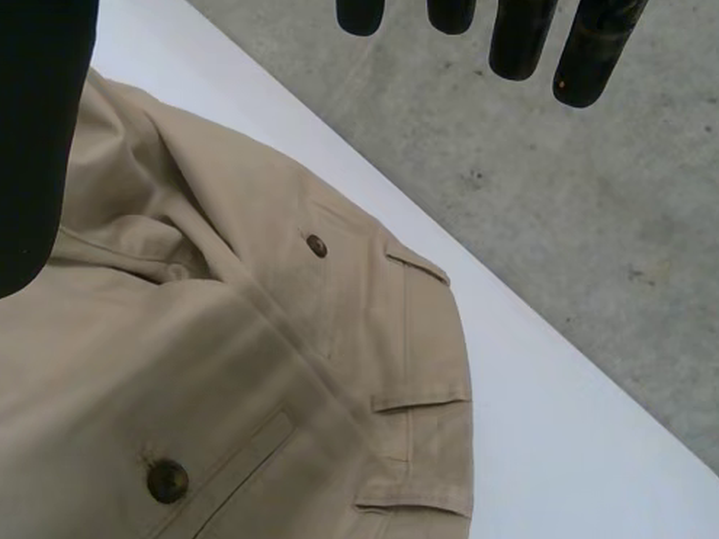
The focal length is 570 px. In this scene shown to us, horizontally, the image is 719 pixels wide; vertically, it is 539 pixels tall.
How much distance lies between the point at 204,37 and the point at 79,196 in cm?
51.7

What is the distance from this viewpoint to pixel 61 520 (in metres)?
0.193

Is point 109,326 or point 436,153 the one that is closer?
point 109,326

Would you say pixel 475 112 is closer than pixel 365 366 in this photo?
No

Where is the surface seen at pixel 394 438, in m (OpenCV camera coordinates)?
(0.018, 0.087, 0.304)

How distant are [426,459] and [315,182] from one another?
0.695ft

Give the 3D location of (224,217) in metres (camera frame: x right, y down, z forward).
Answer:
(-0.074, -0.029, 0.309)

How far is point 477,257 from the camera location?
0.700 metres

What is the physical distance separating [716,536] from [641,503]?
0.092 meters

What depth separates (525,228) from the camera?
67.0 centimetres

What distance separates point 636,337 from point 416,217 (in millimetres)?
278

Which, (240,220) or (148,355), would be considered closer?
(148,355)

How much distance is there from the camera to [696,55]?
562 mm

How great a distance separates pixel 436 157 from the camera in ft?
2.279

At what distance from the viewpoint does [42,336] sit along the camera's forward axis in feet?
0.781

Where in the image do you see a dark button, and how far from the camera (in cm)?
[167, 480], 22.4 cm

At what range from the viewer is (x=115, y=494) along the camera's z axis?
0.209m

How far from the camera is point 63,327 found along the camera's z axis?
245mm
